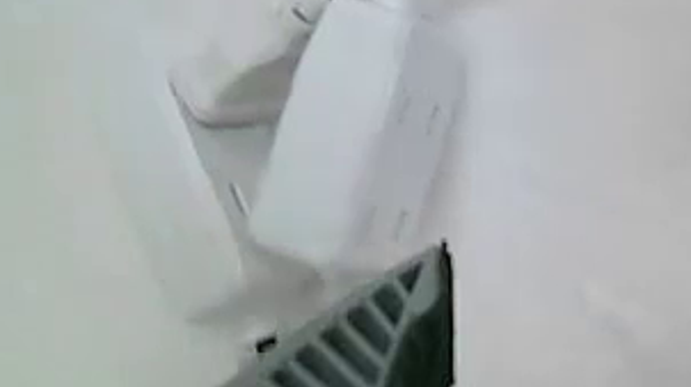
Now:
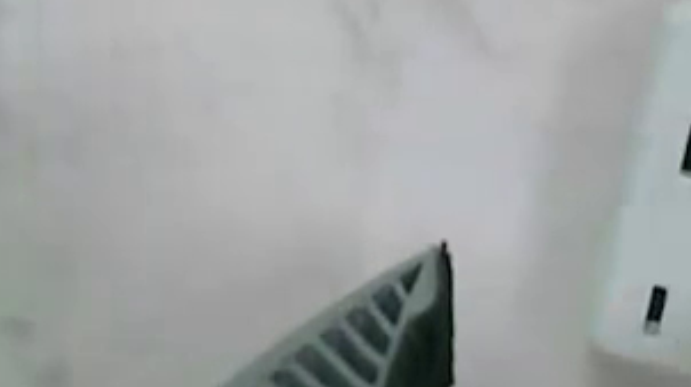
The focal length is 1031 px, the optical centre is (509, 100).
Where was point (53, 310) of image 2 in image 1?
out of view
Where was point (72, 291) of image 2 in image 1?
out of view
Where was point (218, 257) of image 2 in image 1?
out of view
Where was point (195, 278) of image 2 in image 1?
out of view
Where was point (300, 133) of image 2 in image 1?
out of view
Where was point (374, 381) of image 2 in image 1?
on the gripper
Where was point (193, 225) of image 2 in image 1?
out of view
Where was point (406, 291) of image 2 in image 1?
on the gripper
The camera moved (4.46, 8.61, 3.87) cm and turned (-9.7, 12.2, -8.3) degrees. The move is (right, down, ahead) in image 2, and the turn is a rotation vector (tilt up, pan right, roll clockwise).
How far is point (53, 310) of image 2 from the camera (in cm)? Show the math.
Match in image 1: out of view, so can't triangulate
Depth ≈ 17.5 cm
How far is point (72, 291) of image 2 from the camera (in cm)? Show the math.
Match in image 1: out of view, so can't triangulate
Depth ≈ 17.4 cm
